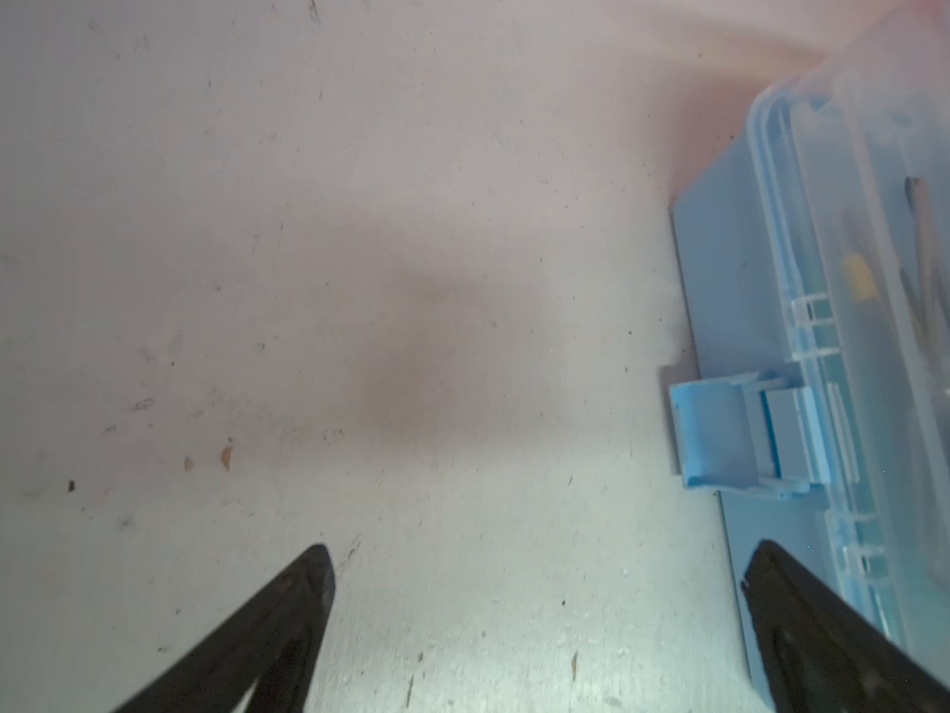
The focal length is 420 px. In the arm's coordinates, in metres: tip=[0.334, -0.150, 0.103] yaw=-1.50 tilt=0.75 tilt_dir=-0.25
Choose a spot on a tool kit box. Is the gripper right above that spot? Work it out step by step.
Tool kit box: at (857, 385)
Spot straight below the gripper: (472, 512)
Gap right in the picture ≈ 0.123 m
Gap up in the picture ≈ 0.045 m
Picture right, in the arm's axes = (cos(yaw), sin(yaw)) = (cos(-1.50), sin(-1.50)) = (0.071, -0.997)
Picture up, in the arm's axes = (-sin(yaw), cos(yaw)) = (0.997, 0.071)
Move = gap right × picture right + gap up × picture up = 0.123 × (0.071, -0.997) + 0.045 × (0.997, 0.071) = (0.054, -0.119) m
Goal = tip + move = (0.334, -0.150) + (0.054, -0.119) = (0.388, -0.269) m
Distance to move = √(0.054² + (-0.119)²) = 0.131 m
Lined up (within 0.02 m)? 0.131 ≥ 0.02, so no
